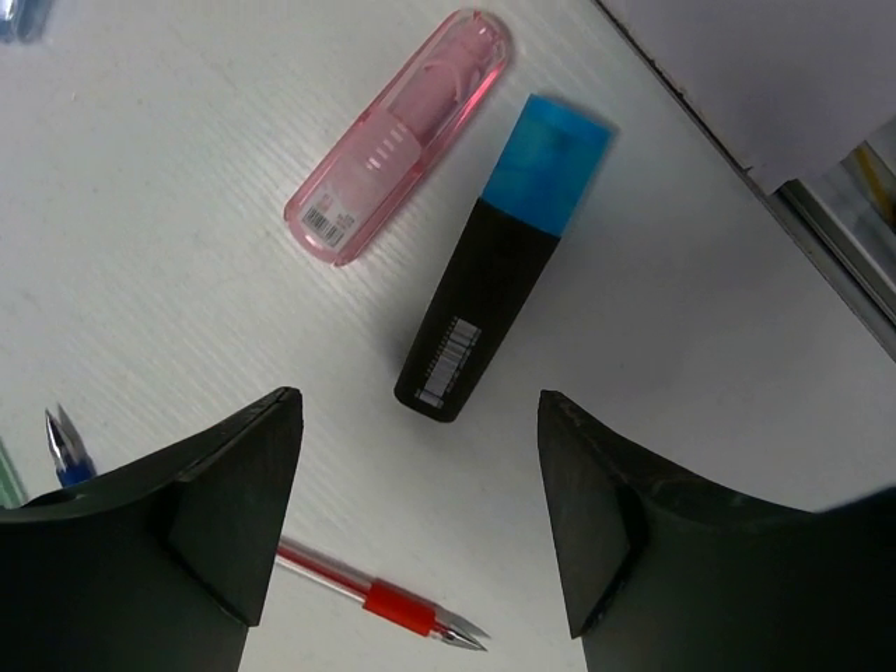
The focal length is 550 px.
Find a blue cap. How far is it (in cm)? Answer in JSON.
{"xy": [555, 147], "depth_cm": 15.7}
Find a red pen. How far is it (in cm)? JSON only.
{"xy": [381, 598], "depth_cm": 22.4}
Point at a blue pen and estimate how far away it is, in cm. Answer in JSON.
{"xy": [76, 469], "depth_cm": 22.7}
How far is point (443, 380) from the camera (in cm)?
18.5
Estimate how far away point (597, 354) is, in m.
0.185
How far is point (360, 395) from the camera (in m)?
0.202
